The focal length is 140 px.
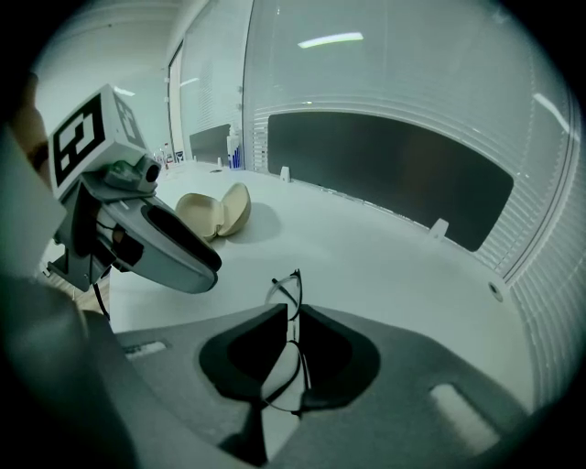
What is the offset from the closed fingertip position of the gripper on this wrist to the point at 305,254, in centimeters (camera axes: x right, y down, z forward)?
(2.7, -2.2, 11.2)

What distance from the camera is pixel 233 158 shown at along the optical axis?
61.2 centimetres

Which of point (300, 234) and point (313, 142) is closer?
point (300, 234)

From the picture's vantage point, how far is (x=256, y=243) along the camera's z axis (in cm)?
23.3

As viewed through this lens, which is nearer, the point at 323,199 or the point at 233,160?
the point at 323,199

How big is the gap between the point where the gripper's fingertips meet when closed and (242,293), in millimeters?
79

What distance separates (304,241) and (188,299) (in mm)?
198

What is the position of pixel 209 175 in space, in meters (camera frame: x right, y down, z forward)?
(-0.411, -0.292, 0.589)

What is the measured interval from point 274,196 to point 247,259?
246 mm

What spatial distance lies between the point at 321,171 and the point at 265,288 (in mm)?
385

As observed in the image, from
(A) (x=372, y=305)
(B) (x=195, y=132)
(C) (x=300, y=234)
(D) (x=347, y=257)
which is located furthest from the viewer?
(B) (x=195, y=132)

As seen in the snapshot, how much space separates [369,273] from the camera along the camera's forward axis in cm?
19.0

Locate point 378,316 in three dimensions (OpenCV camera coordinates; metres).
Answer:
(0.103, 0.099, 0.137)

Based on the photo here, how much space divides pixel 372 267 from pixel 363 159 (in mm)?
289

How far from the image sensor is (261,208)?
334mm

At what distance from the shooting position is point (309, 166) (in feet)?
1.405

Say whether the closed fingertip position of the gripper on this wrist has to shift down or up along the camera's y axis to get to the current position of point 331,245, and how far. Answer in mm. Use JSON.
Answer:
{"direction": "up", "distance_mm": 35}

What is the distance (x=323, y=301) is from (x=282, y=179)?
0.469 metres

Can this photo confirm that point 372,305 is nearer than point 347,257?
Yes

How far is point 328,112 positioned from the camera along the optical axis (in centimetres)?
30.9

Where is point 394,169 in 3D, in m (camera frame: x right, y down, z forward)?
(0.255, -0.166, 0.284)

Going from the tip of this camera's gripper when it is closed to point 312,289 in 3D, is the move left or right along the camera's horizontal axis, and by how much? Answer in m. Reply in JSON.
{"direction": "right", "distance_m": 0.032}

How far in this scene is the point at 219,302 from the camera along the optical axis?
0.145m

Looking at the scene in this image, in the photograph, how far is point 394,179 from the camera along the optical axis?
29.5 centimetres

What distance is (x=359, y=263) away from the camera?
206 millimetres

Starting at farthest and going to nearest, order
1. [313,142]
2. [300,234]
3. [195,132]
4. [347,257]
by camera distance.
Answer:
[195,132] → [313,142] → [300,234] → [347,257]

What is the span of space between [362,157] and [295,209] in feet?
0.760
